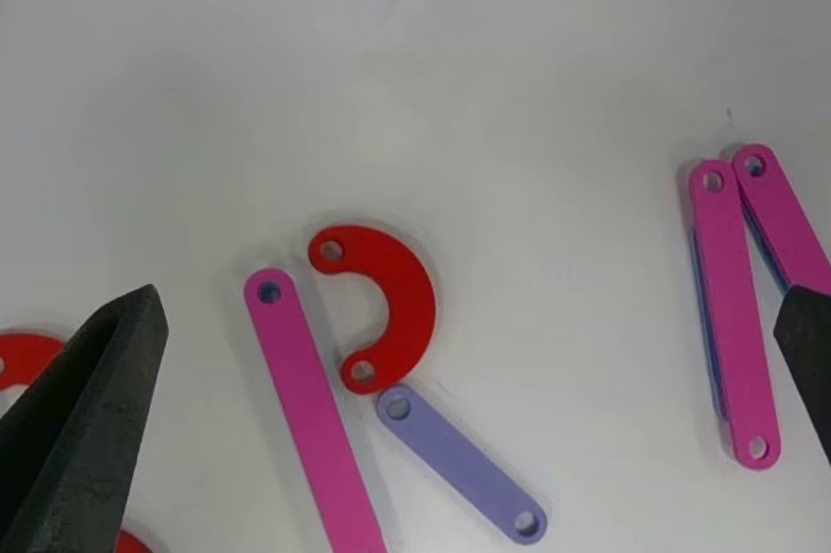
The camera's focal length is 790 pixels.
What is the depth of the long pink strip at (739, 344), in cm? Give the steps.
Actual size ≈ 13.1 cm
Opposite edges: (705, 162), (763, 469)
Apparent size = √((763 - 705)² + (469 - 162)²) = 312 px
Distance = focal length · actual size / apparent size = 790 · 13.1 / 312 = 33.2 cm
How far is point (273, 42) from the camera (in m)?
0.324
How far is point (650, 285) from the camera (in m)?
0.335
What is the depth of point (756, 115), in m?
0.341
